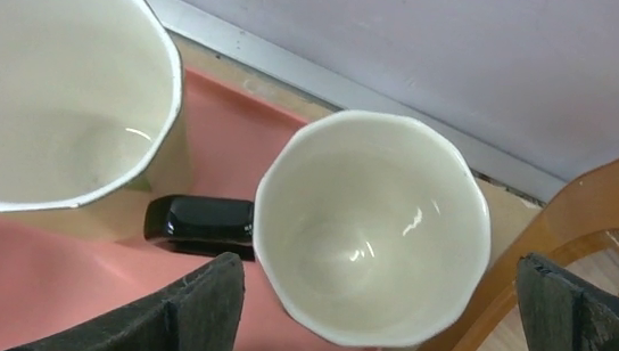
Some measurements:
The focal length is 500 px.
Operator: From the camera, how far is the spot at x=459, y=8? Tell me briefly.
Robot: Maybe 237 mm.
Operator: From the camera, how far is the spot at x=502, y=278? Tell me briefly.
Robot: Maybe 256 mm.
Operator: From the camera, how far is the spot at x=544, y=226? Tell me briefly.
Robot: Maybe 274 mm.
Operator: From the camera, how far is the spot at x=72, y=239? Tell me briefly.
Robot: Maybe 260 mm.
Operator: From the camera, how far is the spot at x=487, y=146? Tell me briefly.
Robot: Maybe 318 mm.
